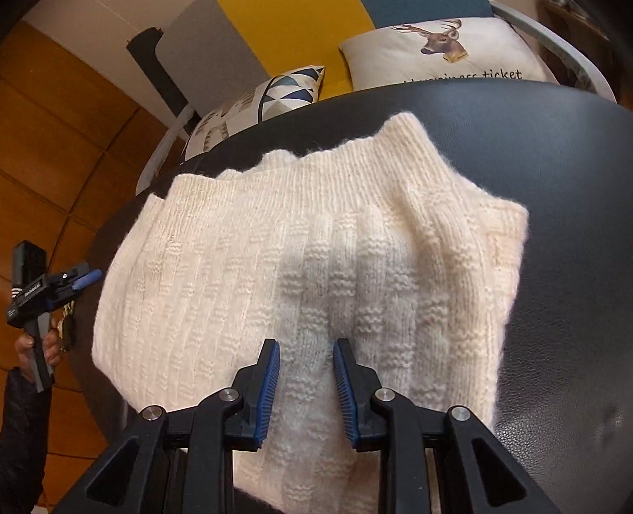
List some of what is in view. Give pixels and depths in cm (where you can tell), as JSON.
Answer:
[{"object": "sweater", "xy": [294, 278], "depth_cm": 14.6}, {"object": "triangle-patterned cushion", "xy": [269, 99], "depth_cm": 55.4}, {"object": "deer-print cushion", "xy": [440, 50]}, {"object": "dark sleeve", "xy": [16, 436]}, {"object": "wooden panelling", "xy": [40, 153]}]

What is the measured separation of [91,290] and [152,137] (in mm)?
1033

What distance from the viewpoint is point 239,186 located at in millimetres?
230

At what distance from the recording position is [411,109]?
208mm

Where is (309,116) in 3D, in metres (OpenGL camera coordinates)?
(-0.007, 0.171, -0.279)

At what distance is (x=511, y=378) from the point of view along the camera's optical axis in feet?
0.310

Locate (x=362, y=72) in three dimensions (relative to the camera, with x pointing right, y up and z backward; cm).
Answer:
(10.8, 41.9, -46.2)

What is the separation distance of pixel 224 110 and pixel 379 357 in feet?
2.659

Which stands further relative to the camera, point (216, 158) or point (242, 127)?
point (242, 127)

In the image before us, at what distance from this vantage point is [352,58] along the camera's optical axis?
0.488 m

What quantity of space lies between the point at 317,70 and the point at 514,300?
2.512 ft

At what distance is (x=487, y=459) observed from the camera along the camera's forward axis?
0.134 ft

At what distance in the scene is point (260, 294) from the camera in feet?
0.497

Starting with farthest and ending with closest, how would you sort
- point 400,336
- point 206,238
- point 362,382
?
point 206,238, point 400,336, point 362,382

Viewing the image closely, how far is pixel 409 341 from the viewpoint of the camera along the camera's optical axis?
0.358 ft

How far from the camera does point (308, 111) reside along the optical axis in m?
0.287

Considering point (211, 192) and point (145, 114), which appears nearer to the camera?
point (211, 192)

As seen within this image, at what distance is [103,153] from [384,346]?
4.740 ft
